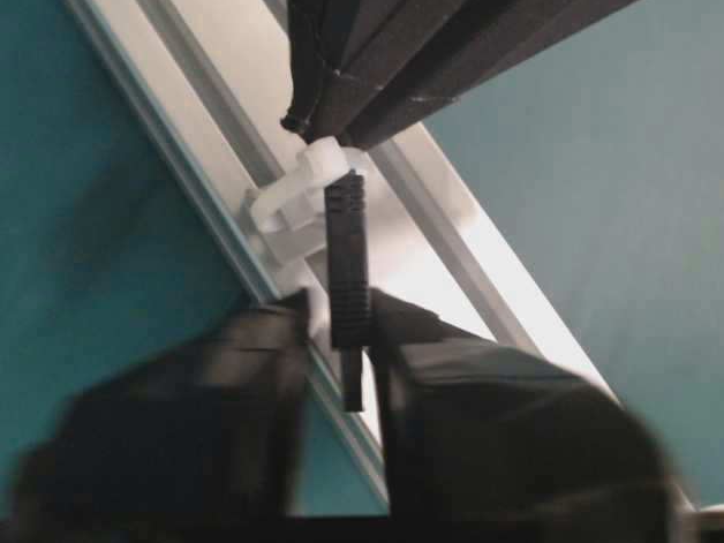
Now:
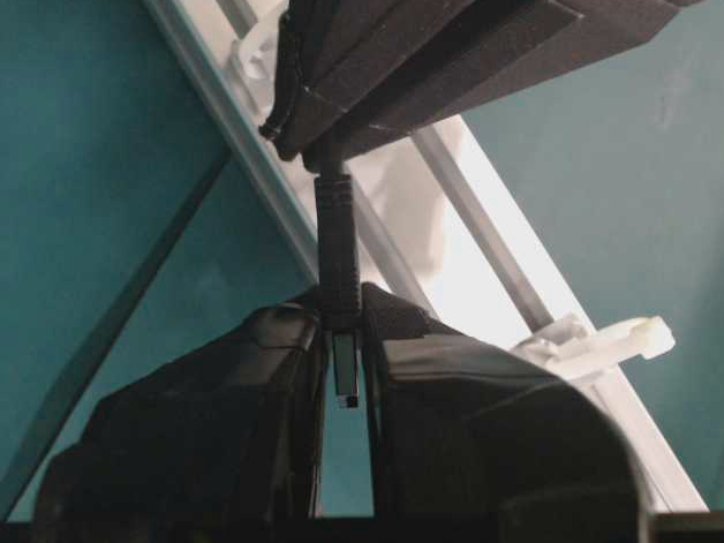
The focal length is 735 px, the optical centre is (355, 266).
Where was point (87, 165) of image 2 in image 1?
[83, 320]
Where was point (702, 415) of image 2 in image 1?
out of view
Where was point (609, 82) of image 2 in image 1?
[681, 172]
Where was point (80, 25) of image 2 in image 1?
[72, 153]
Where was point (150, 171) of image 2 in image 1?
[157, 321]
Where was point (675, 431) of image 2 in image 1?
out of view
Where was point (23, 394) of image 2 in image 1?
out of view
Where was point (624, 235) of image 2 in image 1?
[712, 355]
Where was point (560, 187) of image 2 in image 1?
[634, 302]
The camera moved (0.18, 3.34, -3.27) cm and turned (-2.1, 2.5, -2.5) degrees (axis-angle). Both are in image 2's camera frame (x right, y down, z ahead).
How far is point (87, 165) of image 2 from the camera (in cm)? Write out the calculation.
Match in image 1: (83, 320)
Lens distortion: small
Without the rotation = (83, 320) rotated by (2.1, -2.5, 2.5) degrees = (45, 281)
Shift in y = 281 - 165 = 116 px
Pixels from centre = 281 - 266 = 15 px
Depth = (focal length × move down - pixels from centre × move ahead) / shift = (735 × 3.34 - 15 × (-3.27)) / 116 = (2454.9 - (-49.05)) / 116 = 2503.95 / 116 = 21.6 cm
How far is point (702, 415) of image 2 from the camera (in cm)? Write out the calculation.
Match in image 1: out of view, so can't triangulate
Depth ≈ 24.2 cm
